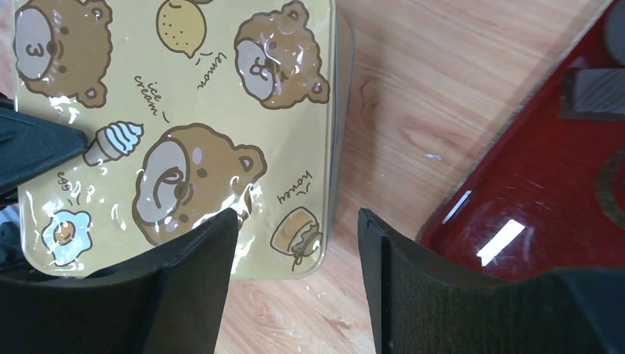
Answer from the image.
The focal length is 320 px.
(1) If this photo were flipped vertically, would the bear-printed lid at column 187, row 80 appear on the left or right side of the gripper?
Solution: Left.
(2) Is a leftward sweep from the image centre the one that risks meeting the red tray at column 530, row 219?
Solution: No.
